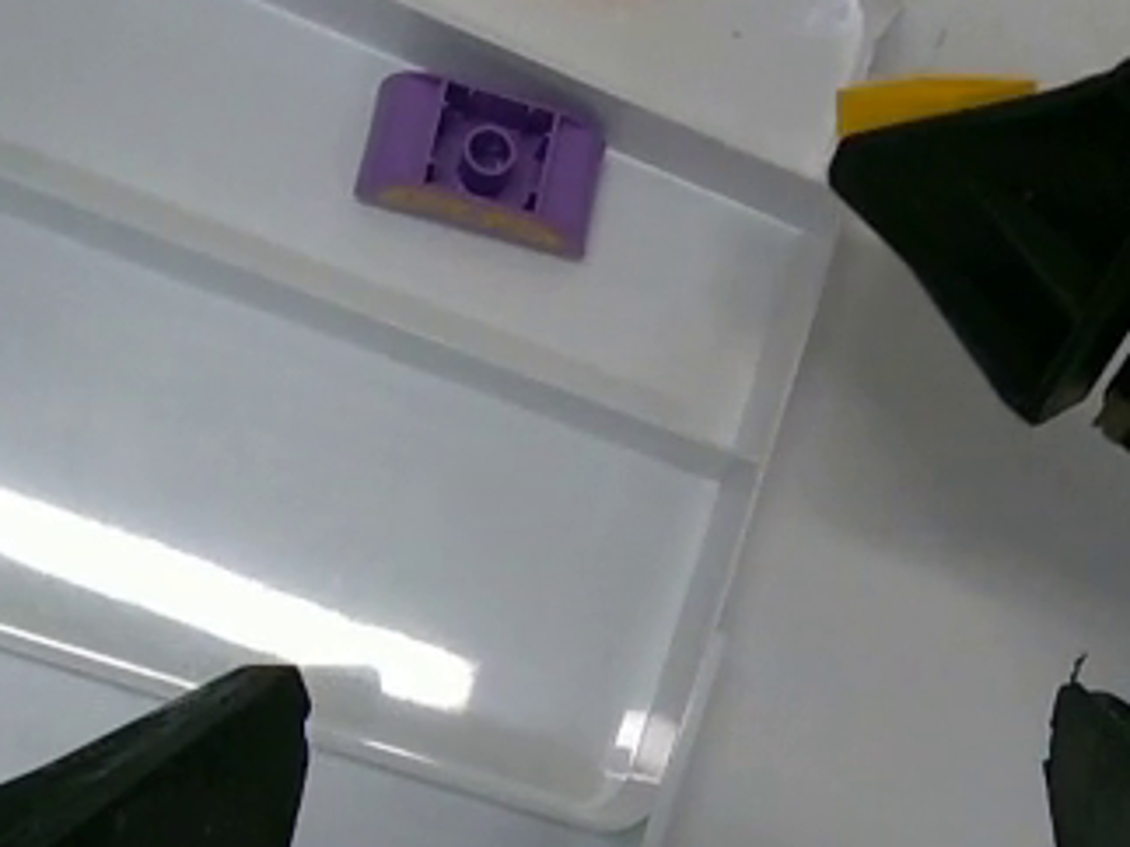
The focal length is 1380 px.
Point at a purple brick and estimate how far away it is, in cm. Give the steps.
Pixel: (463, 155)
Edge pixels: (372, 131), (595, 192)
Size in the image = √((595 - 372)² + (192 - 131)²) = 231 px
Real size ≈ 5.9 cm
Depth = focal length × real size / size in the image = 1380 × 5.9 / 231 = 35.2 cm
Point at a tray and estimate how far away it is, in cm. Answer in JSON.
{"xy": [36, 400], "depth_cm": 34.1}
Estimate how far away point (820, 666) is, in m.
0.396
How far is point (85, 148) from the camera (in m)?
0.349
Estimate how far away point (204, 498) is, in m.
0.350
